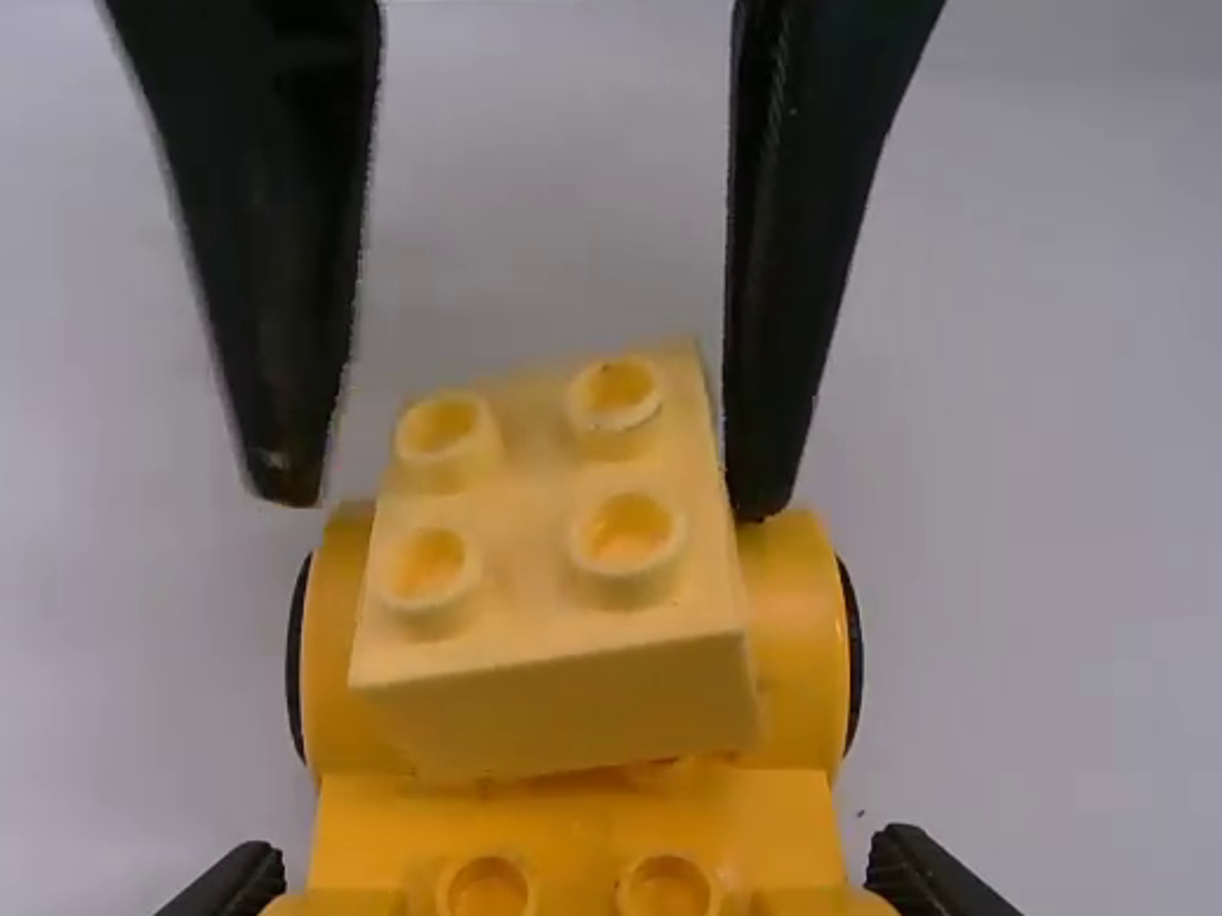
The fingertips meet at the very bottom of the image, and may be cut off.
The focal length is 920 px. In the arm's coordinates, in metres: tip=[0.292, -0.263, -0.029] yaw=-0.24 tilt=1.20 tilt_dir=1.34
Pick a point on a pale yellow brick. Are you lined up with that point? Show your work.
Pale yellow brick: pixel (585, 695)
Spot straight below the gripper: (573, 888)
Error right in the picture ~ 0.002 m
Error up in the picture ~ 0.005 m
Picture right, in the arm's axes = (cos(yaw), sin(yaw)) = (cos(-0.24), sin(-0.24)) = (0.971, -0.238)
Picture up, in the arm's axes = (-sin(yaw), cos(yaw)) = (0.238, 0.971)
Move = error right * picture right + error up * picture up = 0.002 * (0.971, -0.238) + 0.005 * (0.238, 0.971) = (0.003, 0.004) m
Goal = tip + move = (0.292, -0.263) + (0.003, 0.004) = (0.295, -0.259) m
Distance to move = sqrt(0.003**2 + 0.004**2) = 0.005 m
Lined up (within 0.02 m)? 0.005 < 0.02, so yes
